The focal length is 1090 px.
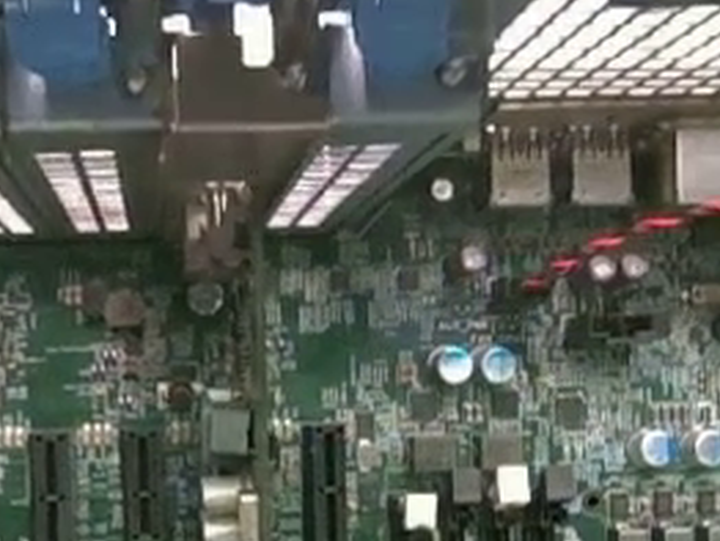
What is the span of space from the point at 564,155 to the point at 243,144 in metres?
0.12

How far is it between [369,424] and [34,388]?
0.252 ft

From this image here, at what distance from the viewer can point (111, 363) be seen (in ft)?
0.79

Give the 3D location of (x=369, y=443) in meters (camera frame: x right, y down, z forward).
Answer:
(0.002, 0.040, 0.249)

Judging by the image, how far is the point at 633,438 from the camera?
0.26 meters

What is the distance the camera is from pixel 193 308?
244 millimetres

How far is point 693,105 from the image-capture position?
9.12 inches

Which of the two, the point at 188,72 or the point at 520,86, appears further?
the point at 520,86

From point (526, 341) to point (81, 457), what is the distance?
10.6cm

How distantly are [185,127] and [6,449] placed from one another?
12.6 cm

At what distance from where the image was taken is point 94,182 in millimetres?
175

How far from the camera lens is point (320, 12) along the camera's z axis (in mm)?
138

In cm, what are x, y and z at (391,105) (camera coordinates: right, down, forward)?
(0.4, -2.1, 14.5)

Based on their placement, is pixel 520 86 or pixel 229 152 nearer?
pixel 229 152

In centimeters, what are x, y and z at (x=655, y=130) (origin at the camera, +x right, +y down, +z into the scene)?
(6.2, -2.9, 24.8)

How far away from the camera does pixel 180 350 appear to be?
24.4 cm

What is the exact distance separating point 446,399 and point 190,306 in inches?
2.46

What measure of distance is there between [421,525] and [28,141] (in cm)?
12.7

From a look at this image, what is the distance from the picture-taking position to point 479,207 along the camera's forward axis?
25.3 centimetres

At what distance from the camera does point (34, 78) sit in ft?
0.44
